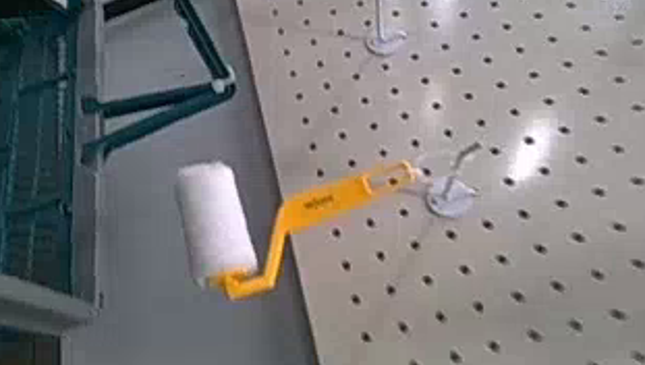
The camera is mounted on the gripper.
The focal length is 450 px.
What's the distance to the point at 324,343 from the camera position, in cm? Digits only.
34.4
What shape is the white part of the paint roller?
A cylinder
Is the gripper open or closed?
No gripper fingers can be clearly made out, so it isn't possible to tell.
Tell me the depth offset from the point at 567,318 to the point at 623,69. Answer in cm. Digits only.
6.6
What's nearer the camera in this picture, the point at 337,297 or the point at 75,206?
point at 75,206
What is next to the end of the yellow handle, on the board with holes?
A hook with a round base
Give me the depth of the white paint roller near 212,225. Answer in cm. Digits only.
28.1
